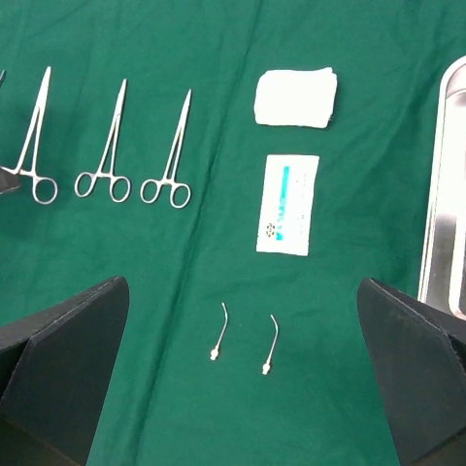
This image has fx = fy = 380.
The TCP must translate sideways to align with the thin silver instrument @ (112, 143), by 141 millimetres to the left.
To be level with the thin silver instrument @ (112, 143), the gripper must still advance 265 millimetres.
